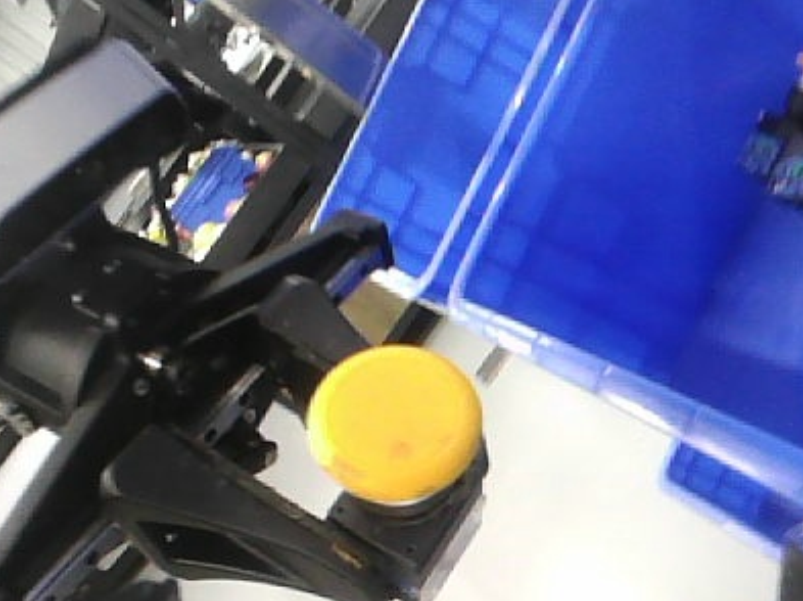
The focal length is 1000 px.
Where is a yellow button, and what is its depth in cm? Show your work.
Location: (395, 415)
Opposite edges: (307, 424), (481, 424)
Apparent size = 481 - 307 = 174 px
Actual size ~ 3.7 cm
Depth = focal length * actual size / apparent size = 1000 * 3.7 / 174 = 21.3 cm
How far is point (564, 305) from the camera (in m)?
0.623
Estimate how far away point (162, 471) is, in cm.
24.9
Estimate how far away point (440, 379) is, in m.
0.222
